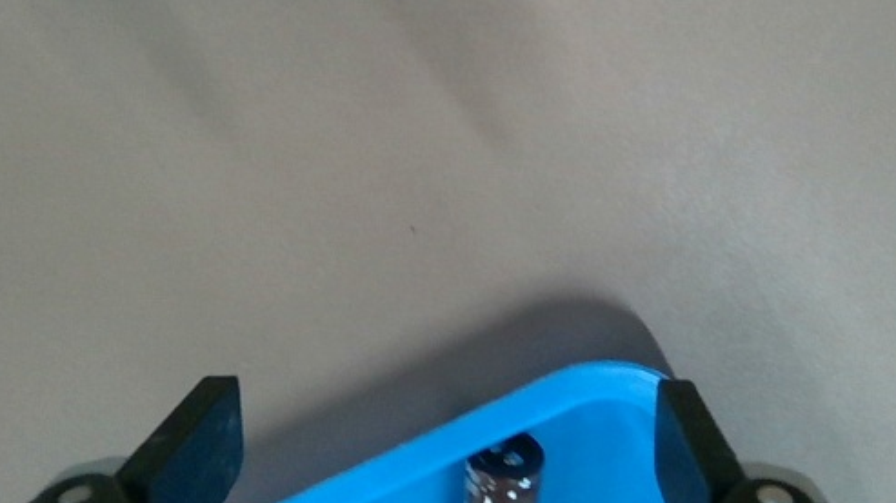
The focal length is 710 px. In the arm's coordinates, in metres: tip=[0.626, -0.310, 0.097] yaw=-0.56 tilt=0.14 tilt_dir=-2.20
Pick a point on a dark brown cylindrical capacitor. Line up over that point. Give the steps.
Dark brown cylindrical capacitor: at (506, 471)
Spot straight below the gripper: (467, 253)
Gap right in the picture ≈ 0.013 m
Gap up in the picture ≈ -0.076 m
Picture right, in the arm's axes = (cos(yaw), sin(yaw)) = (cos(-0.56), sin(-0.56)) = (0.847, -0.531)
Picture up, in the arm's axes = (-sin(yaw), cos(yaw)) = (0.531, 0.847)
Move = gap right × picture right + gap up × picture up = 0.013 × (0.847, -0.531) + (-0.076) × (0.531, 0.847) = (-0.029, -0.071) m
Goal = tip + move = (0.626, -0.310) + (-0.029, -0.071) = (0.597, -0.381) m
Length of the move = √((-0.029)² + (-0.071)²) = 0.077 m
Lined up to begin with (within 0.02 m)? 0.077 ≥ 0.02, so no
